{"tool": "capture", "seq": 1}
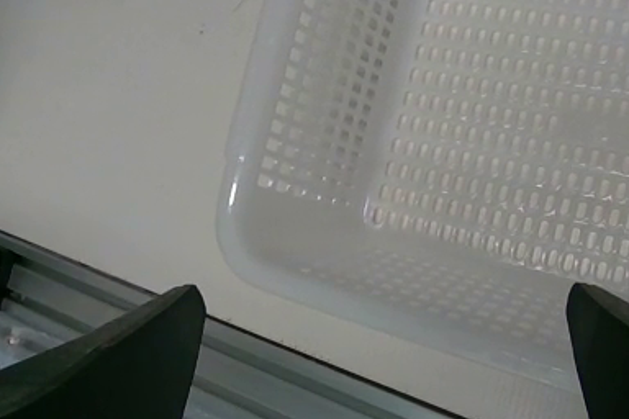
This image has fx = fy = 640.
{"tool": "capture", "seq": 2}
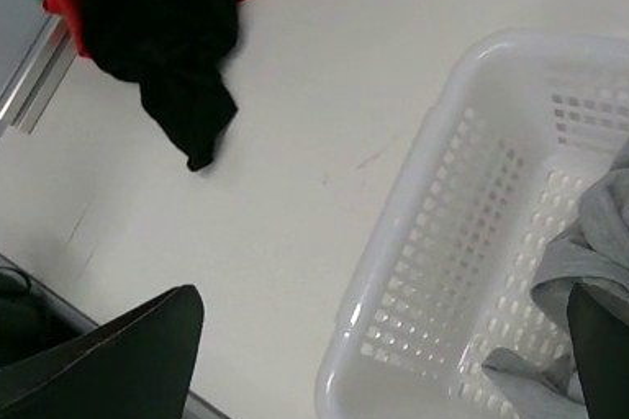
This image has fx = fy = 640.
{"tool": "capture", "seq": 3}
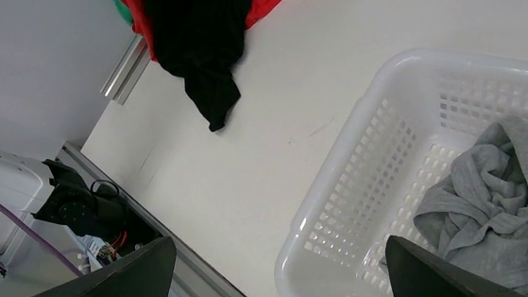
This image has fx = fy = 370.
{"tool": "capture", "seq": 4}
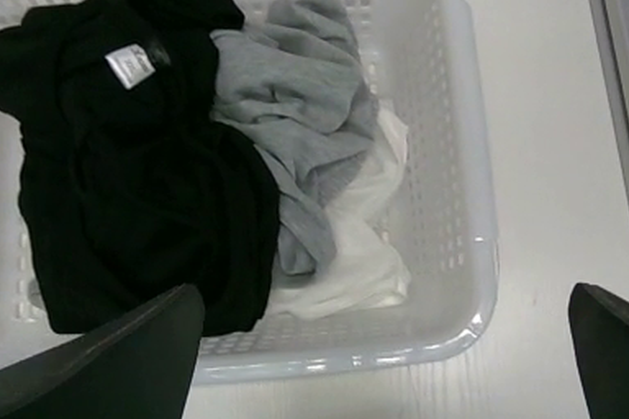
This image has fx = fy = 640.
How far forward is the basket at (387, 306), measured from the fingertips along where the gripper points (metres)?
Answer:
0.149 metres
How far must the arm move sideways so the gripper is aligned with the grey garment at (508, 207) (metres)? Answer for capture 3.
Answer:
right 0.179 metres
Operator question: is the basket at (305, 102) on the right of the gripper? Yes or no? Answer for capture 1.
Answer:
no
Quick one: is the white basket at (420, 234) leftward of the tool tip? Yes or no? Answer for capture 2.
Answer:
no
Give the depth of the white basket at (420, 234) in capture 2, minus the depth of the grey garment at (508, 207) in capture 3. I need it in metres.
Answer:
0.094 metres
